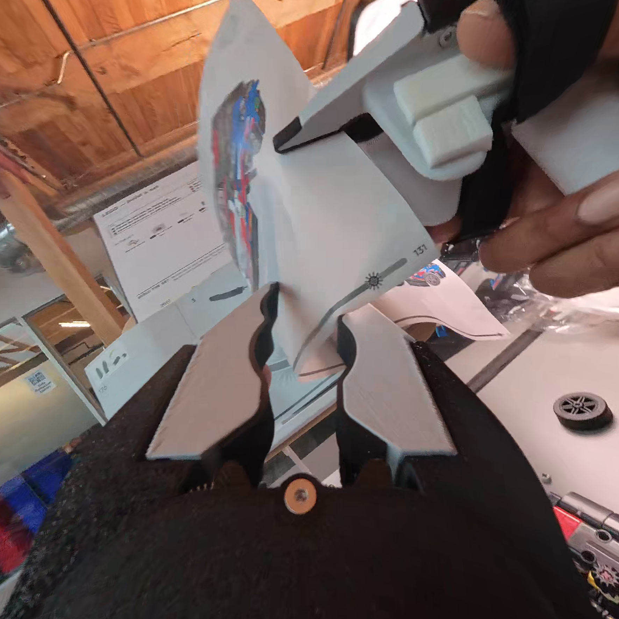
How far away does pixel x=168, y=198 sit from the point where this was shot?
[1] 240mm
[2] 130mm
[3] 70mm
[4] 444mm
[4]
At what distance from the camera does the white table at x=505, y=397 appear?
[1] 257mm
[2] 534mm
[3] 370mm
[3]
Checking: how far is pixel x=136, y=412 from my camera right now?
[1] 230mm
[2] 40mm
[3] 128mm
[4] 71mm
[4]
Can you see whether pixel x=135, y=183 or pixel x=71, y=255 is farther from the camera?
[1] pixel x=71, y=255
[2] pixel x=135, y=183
[2]
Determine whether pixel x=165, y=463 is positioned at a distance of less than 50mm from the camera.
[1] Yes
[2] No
[2]
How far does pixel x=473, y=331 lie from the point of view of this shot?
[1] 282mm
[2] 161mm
[1]
